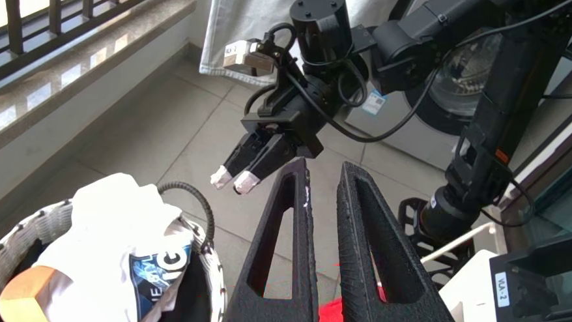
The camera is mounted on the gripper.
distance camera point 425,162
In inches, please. Point 425,162 sits about 68.9 in away.
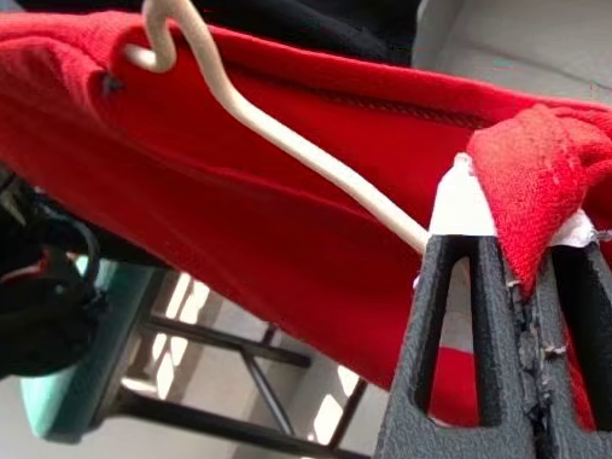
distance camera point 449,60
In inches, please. Point 449,60 sits about 59.8 in away.
